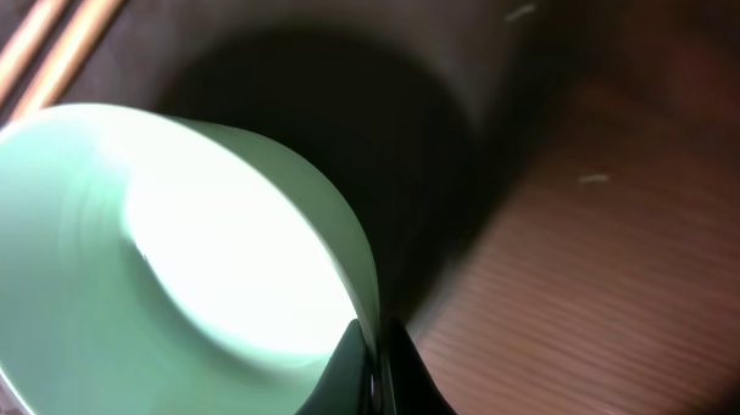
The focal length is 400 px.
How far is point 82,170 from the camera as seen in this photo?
120 millimetres

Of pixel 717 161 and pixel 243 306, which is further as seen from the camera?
pixel 243 306

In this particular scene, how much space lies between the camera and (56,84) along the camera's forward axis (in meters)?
0.14

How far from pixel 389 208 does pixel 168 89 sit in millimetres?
83

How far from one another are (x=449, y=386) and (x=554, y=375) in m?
0.04

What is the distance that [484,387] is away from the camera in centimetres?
14.7

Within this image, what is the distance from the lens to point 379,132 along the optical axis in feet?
0.40

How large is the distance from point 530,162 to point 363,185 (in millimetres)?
52

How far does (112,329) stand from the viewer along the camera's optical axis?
0.14 metres

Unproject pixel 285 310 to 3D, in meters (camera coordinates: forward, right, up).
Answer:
(0.141, -0.030, -0.037)

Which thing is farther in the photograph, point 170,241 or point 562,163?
point 170,241

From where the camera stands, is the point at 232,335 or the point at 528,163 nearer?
the point at 528,163

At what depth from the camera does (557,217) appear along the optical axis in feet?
0.40

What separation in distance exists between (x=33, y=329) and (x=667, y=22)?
0.658ft

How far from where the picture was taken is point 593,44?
10.6 cm

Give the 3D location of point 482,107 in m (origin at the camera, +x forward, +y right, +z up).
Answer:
(0.115, 0.033, 0.029)

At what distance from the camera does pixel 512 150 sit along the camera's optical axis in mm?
118

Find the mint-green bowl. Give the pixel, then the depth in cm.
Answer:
[163,269], 14.4 cm
